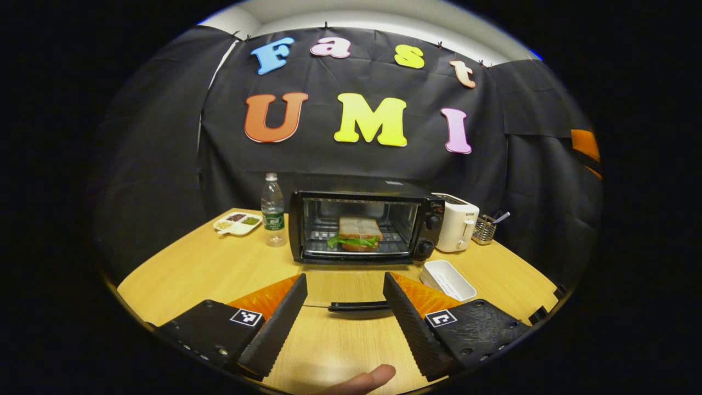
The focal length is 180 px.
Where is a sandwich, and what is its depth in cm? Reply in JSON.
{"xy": [359, 235], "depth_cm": 38.4}
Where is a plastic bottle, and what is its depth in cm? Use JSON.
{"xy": [271, 198], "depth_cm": 40.4}
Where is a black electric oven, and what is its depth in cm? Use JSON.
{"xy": [330, 198], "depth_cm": 32.6}
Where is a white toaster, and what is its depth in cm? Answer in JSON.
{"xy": [462, 213], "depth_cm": 38.9}
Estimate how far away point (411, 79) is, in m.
0.673
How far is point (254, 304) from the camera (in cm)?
8.0
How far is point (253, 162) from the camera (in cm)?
69.5
